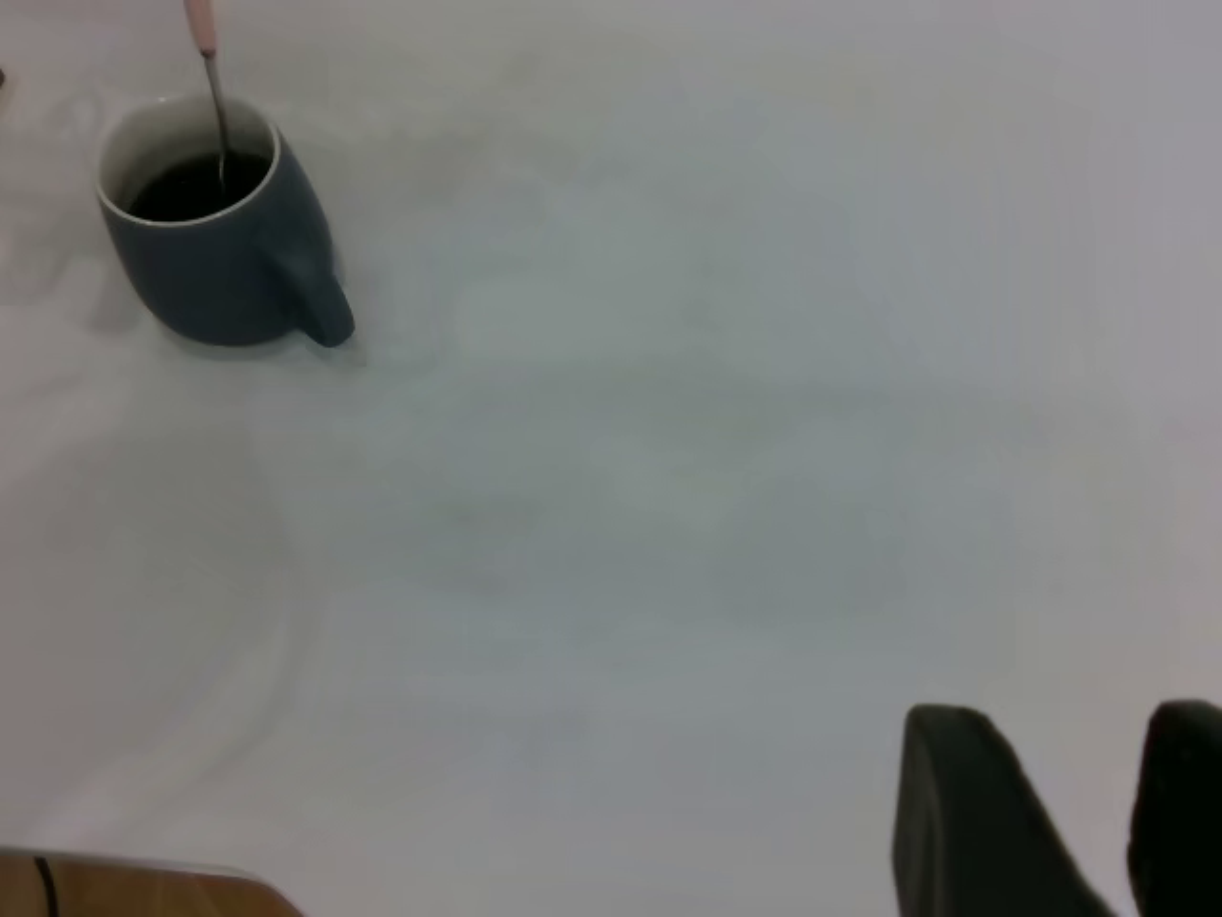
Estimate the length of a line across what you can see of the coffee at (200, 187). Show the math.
Actual span ~ 6.7 cm
Edges: (129, 211), (270, 164)
Apparent span = sqrt((270 - 129)**2 + (211 - 164)**2) = 149 px
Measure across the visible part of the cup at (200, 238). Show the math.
Actual span ~ 9.1 cm
Edges: (124, 264), (316, 200)
Apparent span = sqrt((316 - 124)**2 + (264 - 200)**2) = 202 px
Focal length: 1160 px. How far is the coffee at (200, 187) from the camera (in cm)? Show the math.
Distance from the camera = focal length * actual span / apparent span = 1160 * 6.7 / 149 = 52.2 cm
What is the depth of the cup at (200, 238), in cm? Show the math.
Distance from the camera = focal length * actual span / apparent span = 1160 * 9.1 / 202 = 52.3 cm
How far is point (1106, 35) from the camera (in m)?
0.684
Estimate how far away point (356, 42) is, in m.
0.681
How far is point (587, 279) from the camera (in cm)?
59.8
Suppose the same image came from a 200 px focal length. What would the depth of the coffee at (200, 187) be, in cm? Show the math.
Distance from the camera = focal length * actual span / apparent span = 200 * 6.7 / 149 = 9.0 cm
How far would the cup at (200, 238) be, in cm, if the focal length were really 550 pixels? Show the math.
Distance from the camera = focal length * actual span / apparent span = 550 * 9.1 / 202 = 24.8 cm
